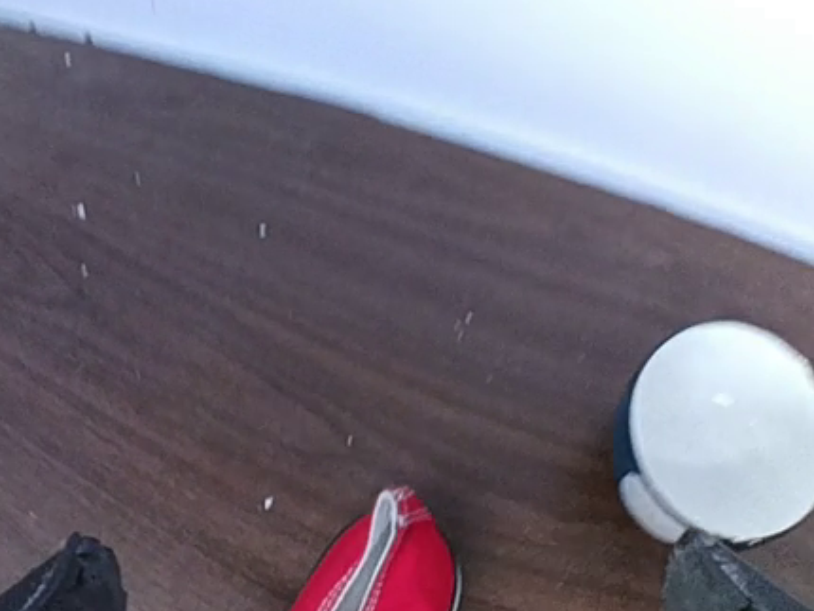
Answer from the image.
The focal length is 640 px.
Q: If the image is split into two equal columns numbered 0 and 1 from the right, which holds the blue-and-white cup, column 0 or column 1? Format: JSON
A: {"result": "column 0"}
Q: Should a hand pushing the blue-and-white cup toward the gripper rest on its left side, camera's view? Format: JSON
A: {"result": "no"}
